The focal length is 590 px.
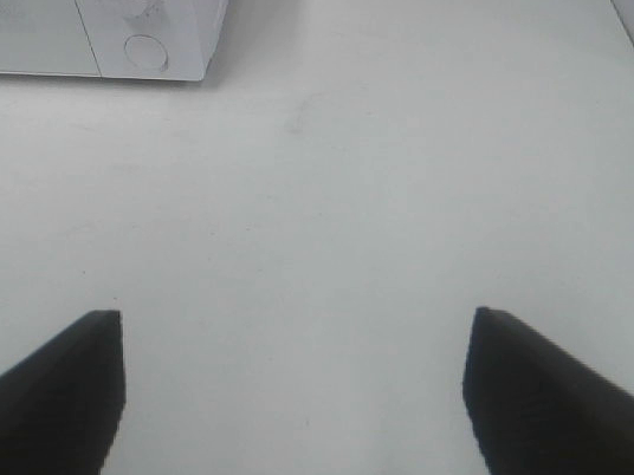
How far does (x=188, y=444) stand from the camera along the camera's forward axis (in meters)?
0.344

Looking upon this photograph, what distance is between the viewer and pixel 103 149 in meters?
0.480

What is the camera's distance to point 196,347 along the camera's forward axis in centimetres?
37.8

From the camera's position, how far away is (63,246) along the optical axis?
42.3cm

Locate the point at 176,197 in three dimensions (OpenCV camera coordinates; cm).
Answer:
(-10.8, -3.1, 45.1)

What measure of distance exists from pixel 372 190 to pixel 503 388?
0.355 meters

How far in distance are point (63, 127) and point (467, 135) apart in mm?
343

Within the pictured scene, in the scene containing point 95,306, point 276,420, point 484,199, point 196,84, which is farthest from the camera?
point 196,84

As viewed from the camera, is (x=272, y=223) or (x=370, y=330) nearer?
(x=370, y=330)

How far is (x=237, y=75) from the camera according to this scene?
537mm

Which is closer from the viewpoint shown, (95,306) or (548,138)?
(95,306)

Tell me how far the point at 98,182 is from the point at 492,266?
0.302 metres

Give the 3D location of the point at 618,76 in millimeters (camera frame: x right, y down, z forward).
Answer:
(272, -147, 544)

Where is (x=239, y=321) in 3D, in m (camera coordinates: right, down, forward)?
(-0.051, 0.055, 0.389)

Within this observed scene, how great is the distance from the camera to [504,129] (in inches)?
19.67

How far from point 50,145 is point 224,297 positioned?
0.213 m

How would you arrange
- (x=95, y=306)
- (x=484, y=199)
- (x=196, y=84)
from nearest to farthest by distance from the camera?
1. (x=95, y=306)
2. (x=484, y=199)
3. (x=196, y=84)

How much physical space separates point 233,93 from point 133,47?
0.307ft

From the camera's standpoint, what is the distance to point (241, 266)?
0.414 metres

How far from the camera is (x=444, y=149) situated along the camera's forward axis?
48.4 centimetres

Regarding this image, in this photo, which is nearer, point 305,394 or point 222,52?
point 305,394

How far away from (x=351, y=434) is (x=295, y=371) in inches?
1.95

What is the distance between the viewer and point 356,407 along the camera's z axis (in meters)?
0.357
